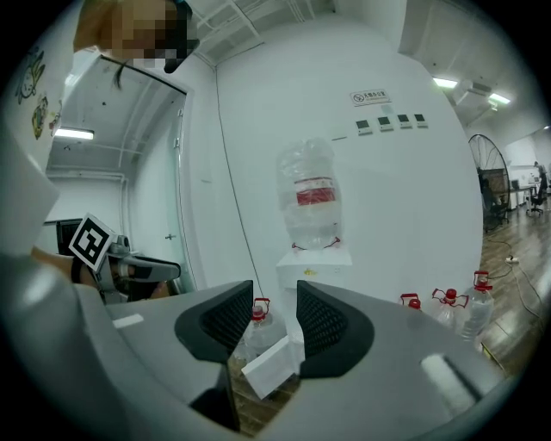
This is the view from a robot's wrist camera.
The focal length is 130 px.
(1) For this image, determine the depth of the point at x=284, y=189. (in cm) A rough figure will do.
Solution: That's 52 centimetres.
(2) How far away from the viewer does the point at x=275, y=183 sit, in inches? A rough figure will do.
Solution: 31 inches or so.
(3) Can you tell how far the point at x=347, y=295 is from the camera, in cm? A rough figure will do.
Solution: Roughly 7 centimetres.
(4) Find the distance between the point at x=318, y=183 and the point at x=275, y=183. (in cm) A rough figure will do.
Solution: About 37 centimetres.
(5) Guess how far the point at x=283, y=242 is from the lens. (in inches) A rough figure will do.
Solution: Its depth is about 31 inches.
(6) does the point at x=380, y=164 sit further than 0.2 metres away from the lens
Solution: yes
